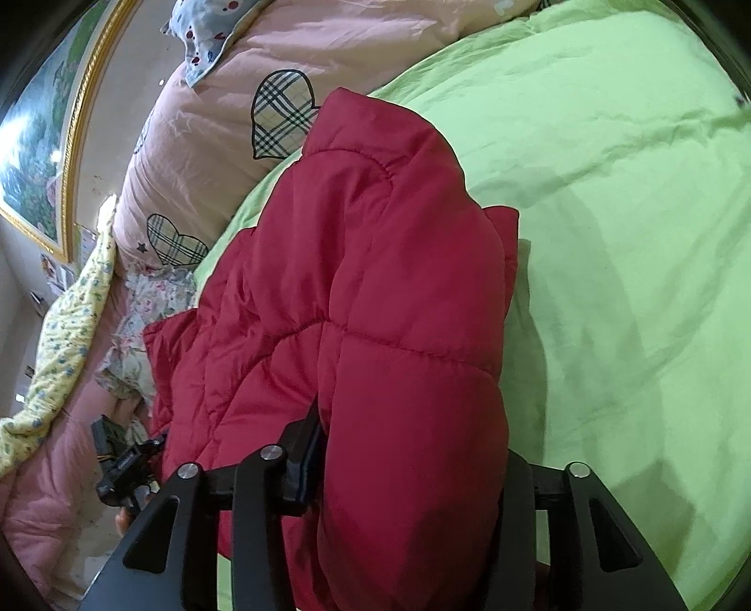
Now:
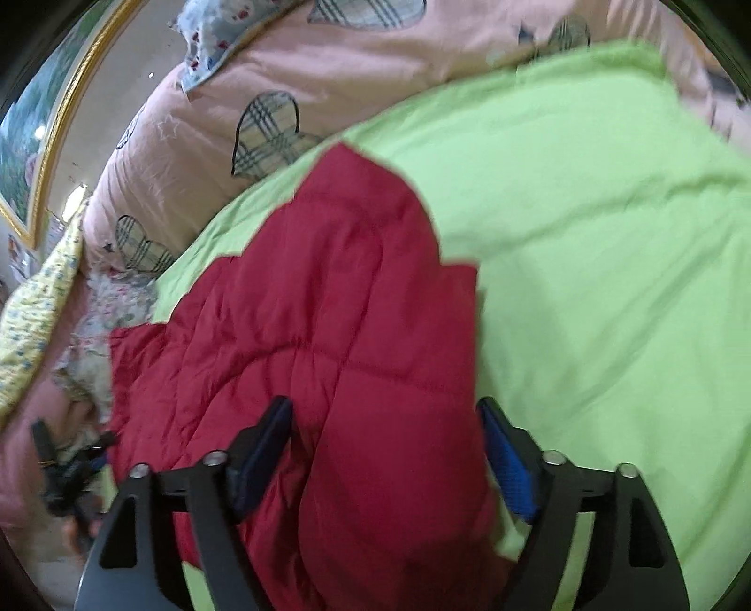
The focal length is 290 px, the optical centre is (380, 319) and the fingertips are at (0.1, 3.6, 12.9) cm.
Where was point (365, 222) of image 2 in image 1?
[376, 167]
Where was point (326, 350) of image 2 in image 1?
[334, 319]
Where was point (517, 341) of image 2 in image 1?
[570, 296]
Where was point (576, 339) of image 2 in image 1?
[638, 291]
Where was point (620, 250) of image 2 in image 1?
[671, 188]
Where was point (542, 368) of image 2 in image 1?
[602, 327]
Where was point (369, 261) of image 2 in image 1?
[377, 209]
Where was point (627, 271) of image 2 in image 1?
[683, 211]
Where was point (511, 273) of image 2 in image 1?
[554, 217]
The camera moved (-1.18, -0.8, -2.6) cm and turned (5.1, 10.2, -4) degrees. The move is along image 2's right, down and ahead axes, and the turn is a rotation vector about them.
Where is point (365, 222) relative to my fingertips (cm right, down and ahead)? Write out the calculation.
In image 1: (376, 167)
Lens distortion: significant, but it mostly cancels in the depth
With the camera's turn undone = (376, 167) rotated by (-5.1, -10.2, 4) degrees = (335, 195)
Disparity in x = 335 − 365 = -30 px
Pixels from centre = 335 − 380 = -45 px
Depth = (focal length × move right − pixels from centre × move ahead) / disparity = (290 × (-1.18) − (-45) × (-2.6)) / (-30) = (-342.2 − 117) / (-30) = -459.2 / (-30) = 15.3 cm
Right of the camera ≈ -0.8 cm
Down from the camera ≈ -5.3 cm
From the fingertips = (right, down, depth) − fingertips = (-0.8, -5.3, 15.3) − (0.1, 3.6, 12.9) = (-0.9, -8.9, 2.4) cm
Is that point where the fingertips would close? no
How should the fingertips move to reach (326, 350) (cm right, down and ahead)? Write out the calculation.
In image 1: (334, 319)
Lens distortion: small
With the camera's turn undone = (334, 319) rotated by (-5.1, -10.2, 4) degrees = (278, 340)
Disparity in x = 278 − 326 = -48 px
Pixels from centre = 278 − 380 = -102 px
Depth = (focal length × move right − pixels from centre × move ahead) / disparity = (290 × (-1.18) − (-102) × (-2.6)) / (-48) = (-342.2 − 265.2) / (-48) = -607.4 / (-48) = 12.7 cm
Right of the camera = (x − centre x) × depth / focal length = (326 − 380) × 12.7 / 290 = -2.4 cm
Down from the camera = (y − centre y) × depth / focal length = (350 − 319) × 12.7 / 290 = 1.4 cm
From the fingertips = (right, down, depth) − fingertips = (-2.4, 1.4, 12.7) − (0.1, 3.6, 12.9) = (-2.5, -2.2, -0.2) cm
Is that point where the fingertips would close? no
